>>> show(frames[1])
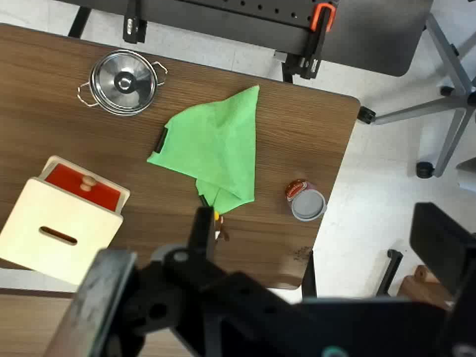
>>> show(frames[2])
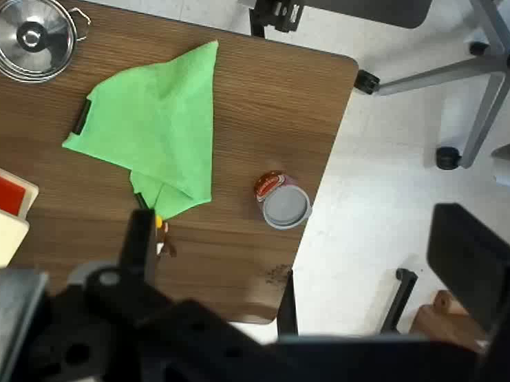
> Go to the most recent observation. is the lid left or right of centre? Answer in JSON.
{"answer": "left"}
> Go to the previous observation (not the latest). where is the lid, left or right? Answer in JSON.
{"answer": "left"}
